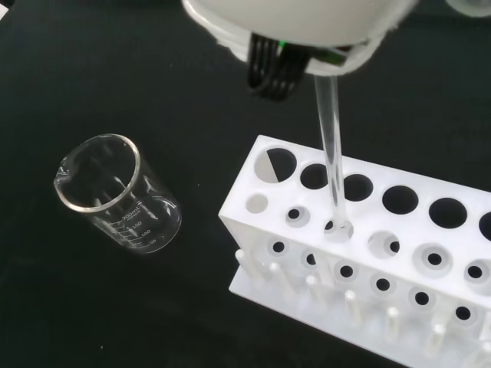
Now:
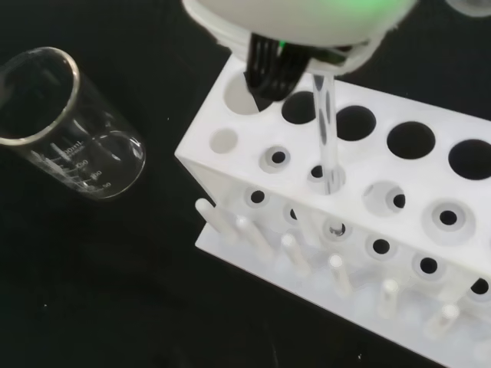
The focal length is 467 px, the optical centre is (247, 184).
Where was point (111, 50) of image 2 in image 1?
[147, 129]
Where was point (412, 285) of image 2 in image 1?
[410, 315]
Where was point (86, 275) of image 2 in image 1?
[136, 319]
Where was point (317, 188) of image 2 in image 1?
[331, 238]
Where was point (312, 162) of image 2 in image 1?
[326, 218]
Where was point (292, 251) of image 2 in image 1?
[314, 289]
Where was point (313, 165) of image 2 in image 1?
[327, 220]
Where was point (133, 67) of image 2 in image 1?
[167, 143]
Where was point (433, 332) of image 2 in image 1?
[429, 351]
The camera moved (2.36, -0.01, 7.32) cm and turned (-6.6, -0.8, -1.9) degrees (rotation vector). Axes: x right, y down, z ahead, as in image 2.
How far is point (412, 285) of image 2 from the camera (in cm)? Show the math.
Same point in image 1: (410, 315)
Lens distortion: small
With the camera's turn undone = (410, 315) rotated by (6.6, 0.8, 1.9) degrees = (410, 264)
Shift in y = 264 − 285 = -21 px
Pixels from centre = 264 − 184 = 80 px
Depth = (focal length × move down − pixels from centre × move ahead) / shift = (467 × (-0.01) − 80 × 7.32) / (-21) = (-4.67 − 585.6) / (-21) = -590.27 / (-21) = 28.1 cm
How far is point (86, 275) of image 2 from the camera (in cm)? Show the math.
Same point in image 1: (136, 319)
Lens distortion: small
With the camera's turn undone = (136, 319) rotated by (6.6, 0.8, 1.9) degrees = (142, 259)
Shift in x = 142 − 86 = 56 px
Pixels from centre = 142 − 247 = -105 px
Depth = (focal length × move right − pixels from centre × move ahead) / shift = (467 × 2.36 − (-105) × 7.32) / 56 = (1102.12 − (-768.6)) / 56 = 1870.72 / 56 = 33.4 cm
